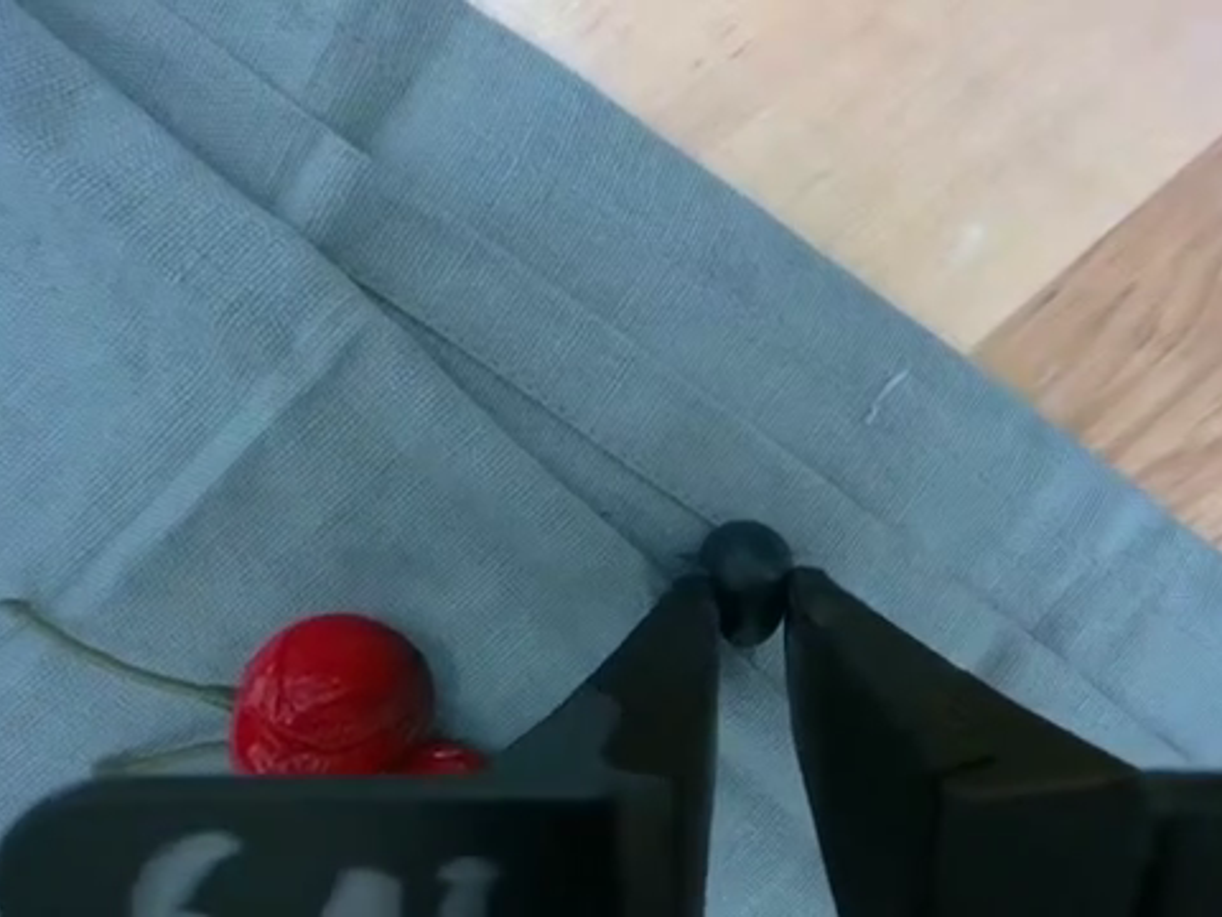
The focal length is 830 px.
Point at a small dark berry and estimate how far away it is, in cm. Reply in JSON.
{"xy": [744, 559], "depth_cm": 10.4}
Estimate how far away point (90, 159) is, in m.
0.099
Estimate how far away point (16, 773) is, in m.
0.102
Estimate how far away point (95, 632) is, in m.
0.098
